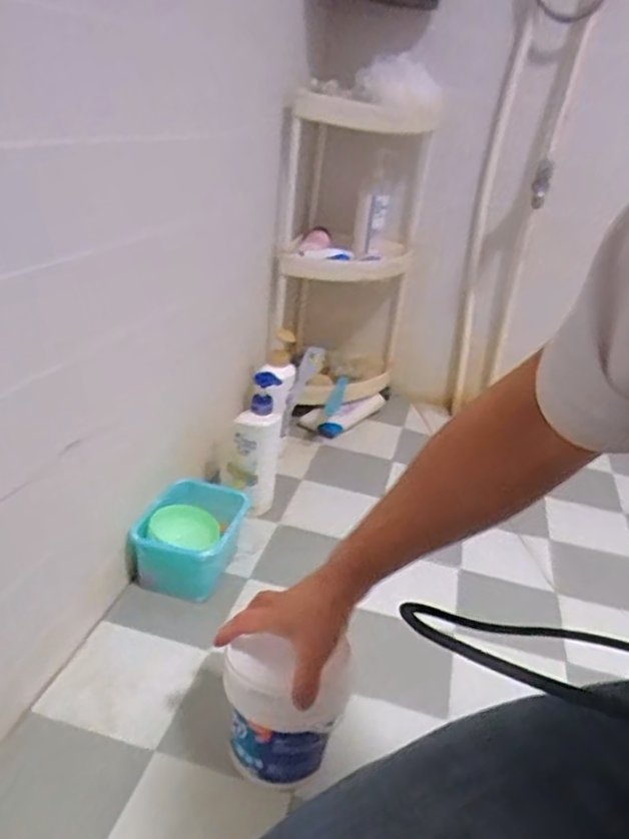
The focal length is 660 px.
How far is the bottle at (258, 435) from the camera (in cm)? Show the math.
Opposite edges: (285, 354), (256, 515)
Real size ≈ 26.7 cm
Size in pixels = √((285 - 256)² + (515 - 354)²) = 164 px
Distance = focal length · real size / size in pixels = 660 · 26.7 / 164 = 107.5 cm
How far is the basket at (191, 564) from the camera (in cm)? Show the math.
Opposite edges: (201, 480), (166, 595)
Real size ≈ 17.6 cm
Size in pixels = √((201 - 166)² + (595 - 480)²) = 120 px
Distance = focal length · real size / size in pixels = 660 · 17.6 / 120 = 96.8 cm
